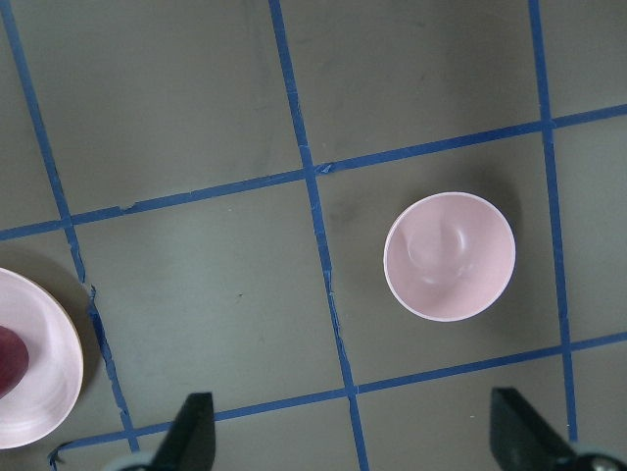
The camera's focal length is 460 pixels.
Which side of the frame must the bowl at 449,254 be shifted toward so it is in line with the gripper?
[A] right
[B] left
Answer: B
Would the apple need to move right or left in this photo to end up aligned with the gripper?
[A] right
[B] left
Answer: A
In the frame, which way do you look from the bowl at 449,254 to find the apple: down or up?
[A] up
[B] down
Answer: B
